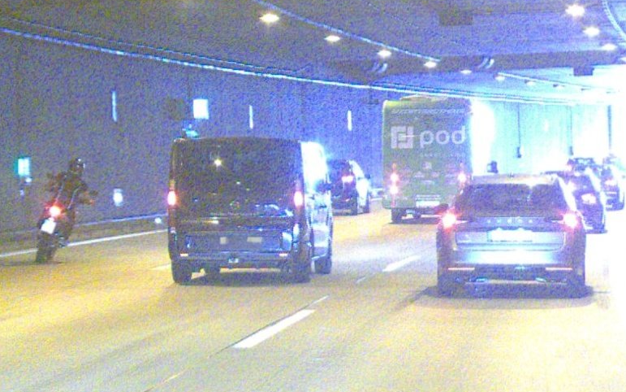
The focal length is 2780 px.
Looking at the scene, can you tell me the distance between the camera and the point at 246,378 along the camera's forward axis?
20.2 meters

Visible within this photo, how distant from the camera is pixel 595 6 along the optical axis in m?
61.1

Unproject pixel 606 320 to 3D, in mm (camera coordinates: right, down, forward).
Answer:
(2936, 1244, 27811)

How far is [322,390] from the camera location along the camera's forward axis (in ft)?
63.2

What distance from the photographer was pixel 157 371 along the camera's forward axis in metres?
21.0

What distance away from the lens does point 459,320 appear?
1107 inches

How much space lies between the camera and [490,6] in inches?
2500

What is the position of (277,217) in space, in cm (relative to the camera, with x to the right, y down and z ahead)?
(-46, 27, 3581)

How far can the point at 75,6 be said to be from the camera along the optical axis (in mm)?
57366

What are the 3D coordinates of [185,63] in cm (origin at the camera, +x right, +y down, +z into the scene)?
(-337, -347, 7383)

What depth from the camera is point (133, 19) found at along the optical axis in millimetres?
63307

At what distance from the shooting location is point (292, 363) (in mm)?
22044
